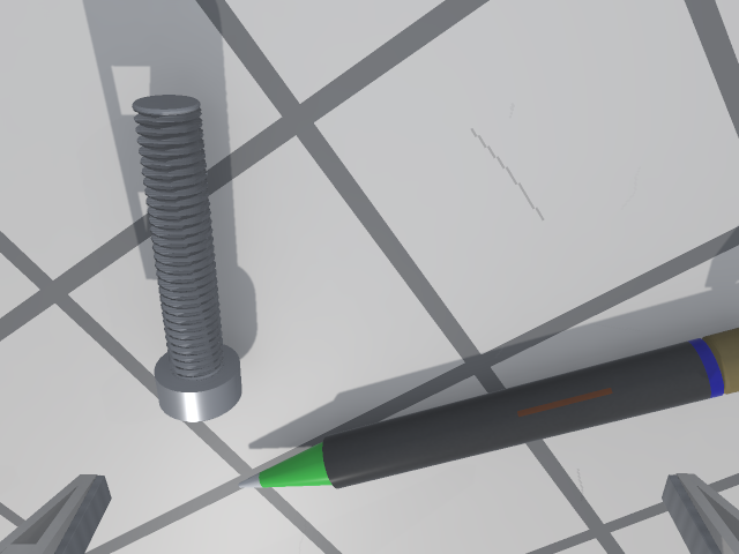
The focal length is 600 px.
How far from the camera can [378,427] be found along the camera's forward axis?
121 mm

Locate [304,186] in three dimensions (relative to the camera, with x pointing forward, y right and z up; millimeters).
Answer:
(102, -11, 15)

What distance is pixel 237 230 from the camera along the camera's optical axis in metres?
0.106

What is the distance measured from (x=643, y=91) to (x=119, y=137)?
0.084 metres

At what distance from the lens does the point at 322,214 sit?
10.4cm

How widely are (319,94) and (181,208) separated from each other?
28 mm

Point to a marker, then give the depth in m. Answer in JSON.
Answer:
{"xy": [517, 414], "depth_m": 0.113}

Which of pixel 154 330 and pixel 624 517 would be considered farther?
pixel 624 517

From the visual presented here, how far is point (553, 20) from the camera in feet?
0.289

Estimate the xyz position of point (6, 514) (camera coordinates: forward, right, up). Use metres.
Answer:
(0.146, -0.089, -0.058)

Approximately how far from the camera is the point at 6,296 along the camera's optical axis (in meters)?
0.115

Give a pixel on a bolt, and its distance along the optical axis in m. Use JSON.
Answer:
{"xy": [185, 262], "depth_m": 0.096}

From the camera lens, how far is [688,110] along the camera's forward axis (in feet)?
0.308

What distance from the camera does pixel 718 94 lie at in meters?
0.092

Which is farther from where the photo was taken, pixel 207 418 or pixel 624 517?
pixel 624 517

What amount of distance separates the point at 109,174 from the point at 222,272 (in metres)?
0.025

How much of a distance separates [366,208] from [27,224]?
0.061 m

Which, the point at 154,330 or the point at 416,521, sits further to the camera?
the point at 416,521

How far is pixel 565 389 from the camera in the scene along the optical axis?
0.112 meters
